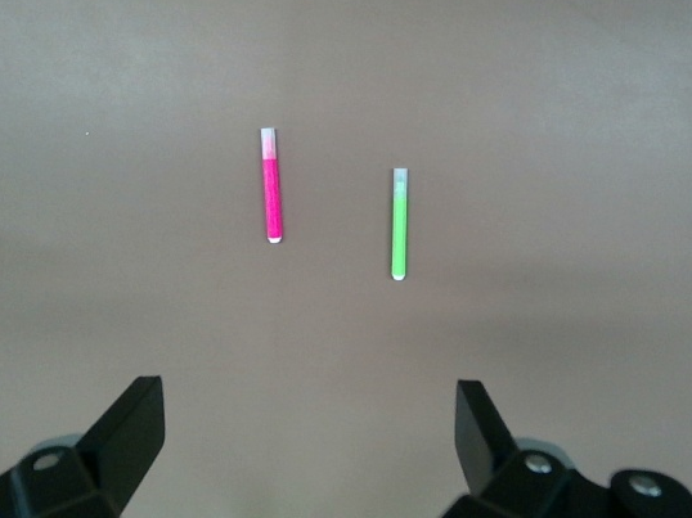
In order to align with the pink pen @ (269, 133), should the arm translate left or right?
left
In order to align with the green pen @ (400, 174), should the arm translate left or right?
right
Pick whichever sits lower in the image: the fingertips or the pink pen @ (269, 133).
the fingertips
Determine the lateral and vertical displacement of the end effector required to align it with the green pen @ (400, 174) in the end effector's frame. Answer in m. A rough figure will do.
0.08 m to the right and 0.05 m up
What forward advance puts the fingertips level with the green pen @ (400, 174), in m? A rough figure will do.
0.42 m
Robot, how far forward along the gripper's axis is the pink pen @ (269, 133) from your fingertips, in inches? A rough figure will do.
17 in
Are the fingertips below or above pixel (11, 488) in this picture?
above
